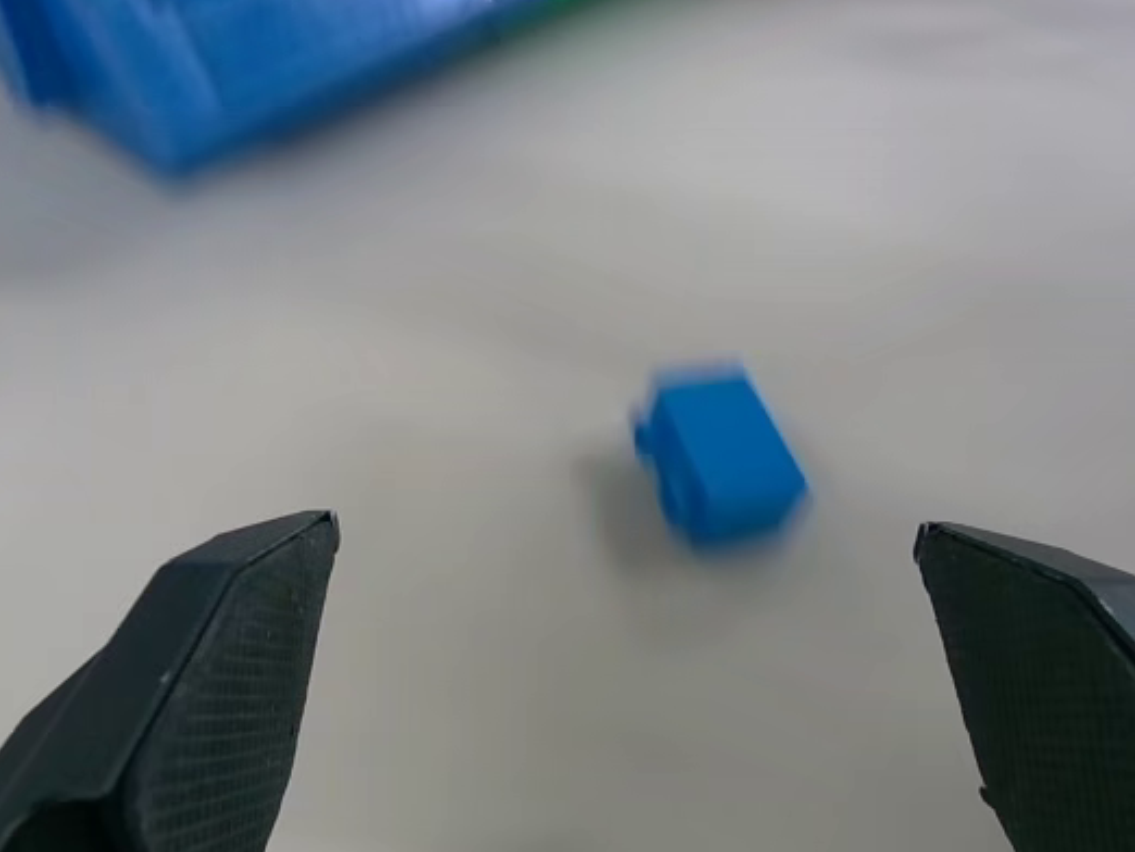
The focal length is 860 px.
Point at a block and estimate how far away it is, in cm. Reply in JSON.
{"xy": [718, 455], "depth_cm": 15.5}
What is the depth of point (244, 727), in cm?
7.2
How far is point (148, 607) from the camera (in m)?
0.069
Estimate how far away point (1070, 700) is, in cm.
7.1
